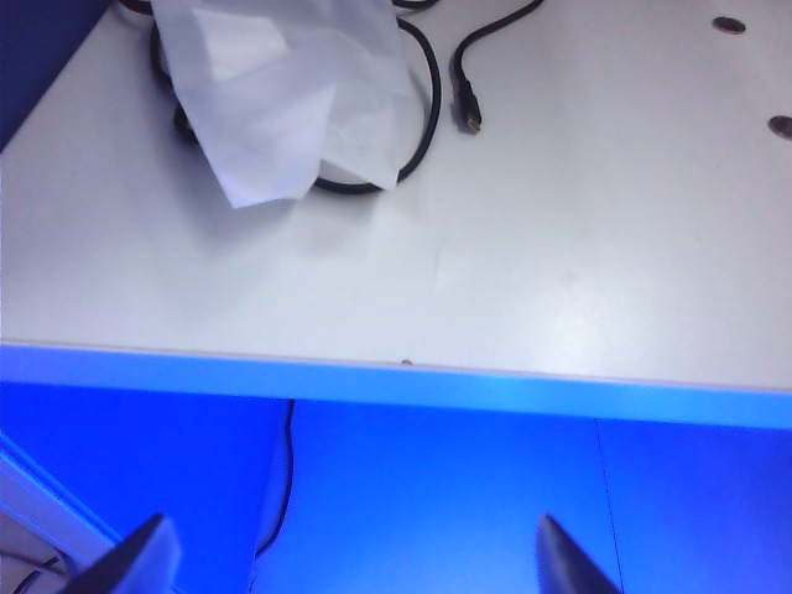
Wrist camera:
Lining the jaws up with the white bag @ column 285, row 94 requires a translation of 3.7 cm to the left and 4.5 cm up.
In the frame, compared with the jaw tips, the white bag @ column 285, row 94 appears higher.
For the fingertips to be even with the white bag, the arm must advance 15.1 cm.
